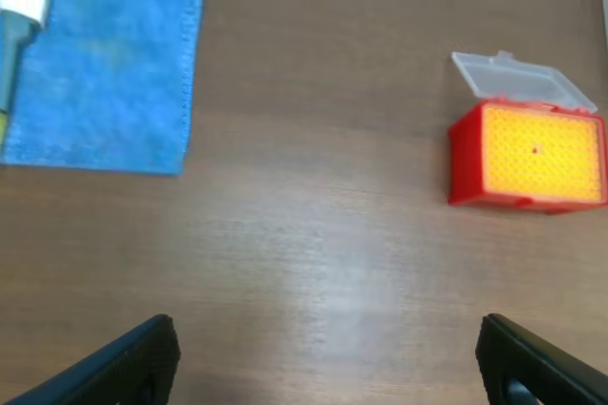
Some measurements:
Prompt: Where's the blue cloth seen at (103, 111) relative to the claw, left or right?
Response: Hmm, left.

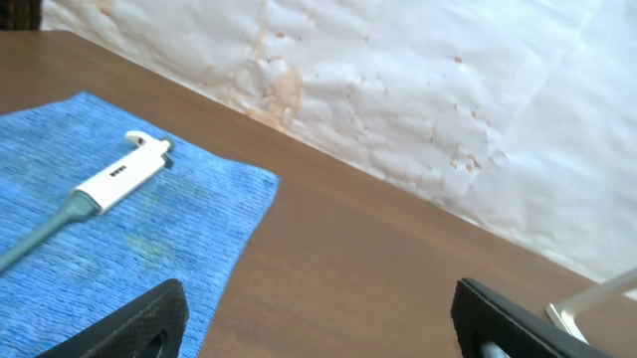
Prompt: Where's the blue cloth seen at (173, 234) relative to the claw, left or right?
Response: Hmm, left.

